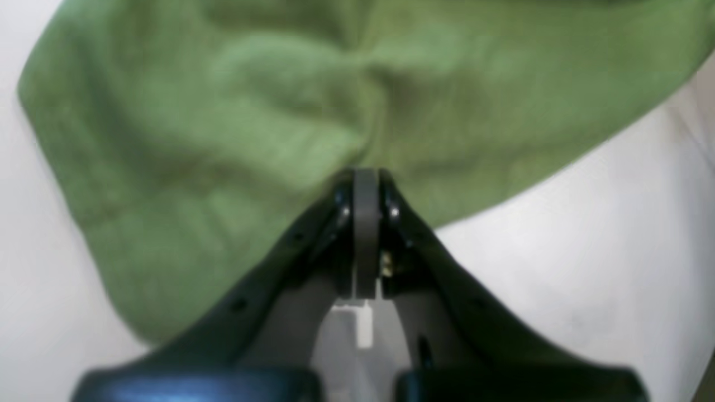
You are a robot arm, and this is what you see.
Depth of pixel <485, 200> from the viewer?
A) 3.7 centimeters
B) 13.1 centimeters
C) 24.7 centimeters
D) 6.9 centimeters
B)
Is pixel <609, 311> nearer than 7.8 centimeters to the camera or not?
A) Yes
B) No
B)
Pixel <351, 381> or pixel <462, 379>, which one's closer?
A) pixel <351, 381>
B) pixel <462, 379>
B)
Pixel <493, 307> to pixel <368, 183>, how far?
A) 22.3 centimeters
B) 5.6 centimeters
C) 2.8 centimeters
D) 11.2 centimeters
B)
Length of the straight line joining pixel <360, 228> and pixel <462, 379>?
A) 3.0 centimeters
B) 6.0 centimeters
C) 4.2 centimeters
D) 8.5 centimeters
B)
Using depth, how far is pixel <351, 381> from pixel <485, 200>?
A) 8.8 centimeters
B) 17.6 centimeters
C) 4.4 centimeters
A)
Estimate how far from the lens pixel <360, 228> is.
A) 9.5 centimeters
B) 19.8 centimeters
A)
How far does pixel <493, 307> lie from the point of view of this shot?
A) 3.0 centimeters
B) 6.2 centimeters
B)
